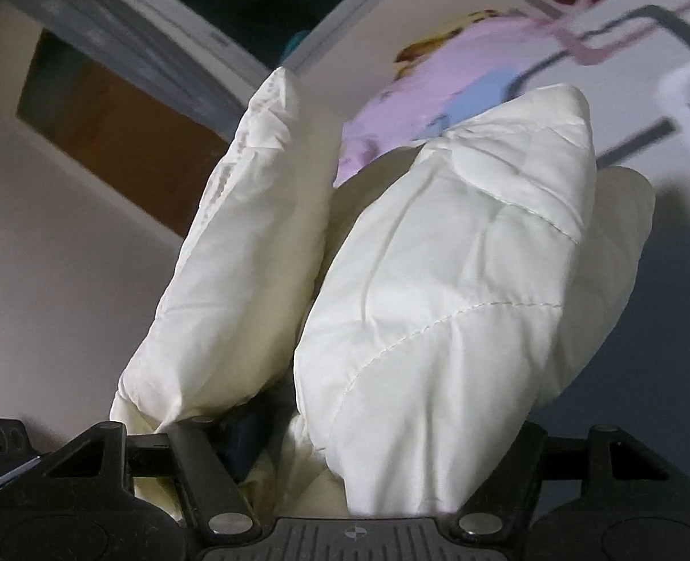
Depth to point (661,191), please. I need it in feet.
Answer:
0.7 ft
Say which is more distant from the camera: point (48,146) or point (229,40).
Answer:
Point (48,146)
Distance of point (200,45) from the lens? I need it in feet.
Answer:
5.8 ft
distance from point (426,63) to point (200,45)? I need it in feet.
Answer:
4.8 ft
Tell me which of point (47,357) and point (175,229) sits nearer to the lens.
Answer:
Point (47,357)
